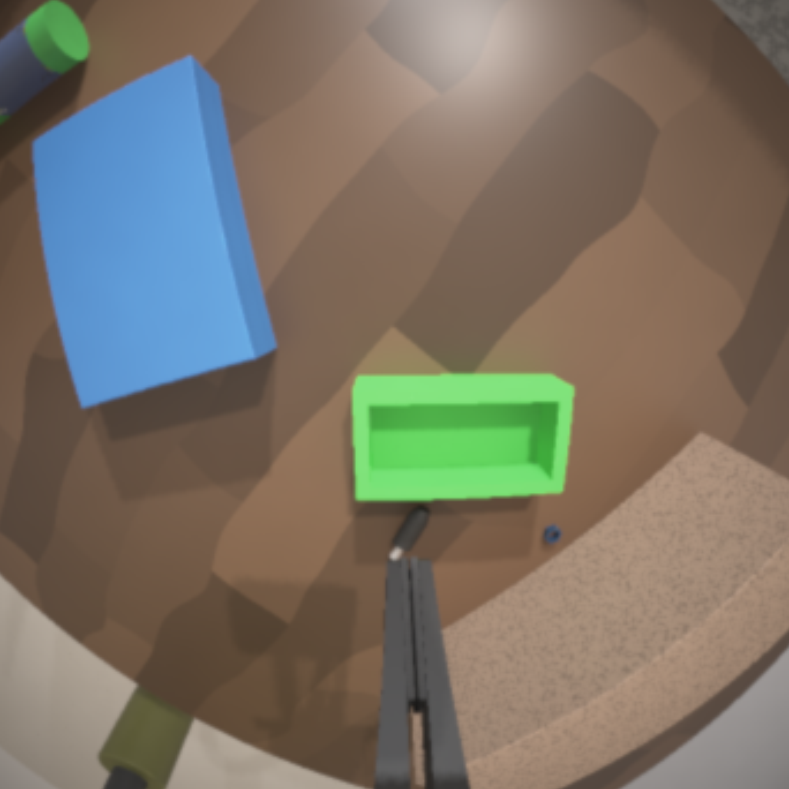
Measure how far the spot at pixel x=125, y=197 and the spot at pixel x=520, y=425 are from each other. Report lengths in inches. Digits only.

8.9

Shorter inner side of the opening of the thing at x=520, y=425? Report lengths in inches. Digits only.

1.6

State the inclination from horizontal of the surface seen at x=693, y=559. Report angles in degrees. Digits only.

90

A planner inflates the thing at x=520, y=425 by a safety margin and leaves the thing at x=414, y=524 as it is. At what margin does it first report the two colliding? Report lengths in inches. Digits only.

0.7

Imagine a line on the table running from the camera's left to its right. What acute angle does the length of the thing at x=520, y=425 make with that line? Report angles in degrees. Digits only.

1

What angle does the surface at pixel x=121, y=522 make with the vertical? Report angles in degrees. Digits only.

90

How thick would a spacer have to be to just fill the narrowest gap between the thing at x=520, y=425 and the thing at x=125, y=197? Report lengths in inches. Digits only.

1.7

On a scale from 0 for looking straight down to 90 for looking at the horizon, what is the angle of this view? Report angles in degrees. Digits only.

13

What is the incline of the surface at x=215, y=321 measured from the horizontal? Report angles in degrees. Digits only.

0

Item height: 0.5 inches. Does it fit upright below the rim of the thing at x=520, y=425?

Yep.

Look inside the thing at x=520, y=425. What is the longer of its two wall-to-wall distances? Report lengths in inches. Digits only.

3.5

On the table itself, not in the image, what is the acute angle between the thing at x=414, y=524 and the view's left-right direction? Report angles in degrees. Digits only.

63

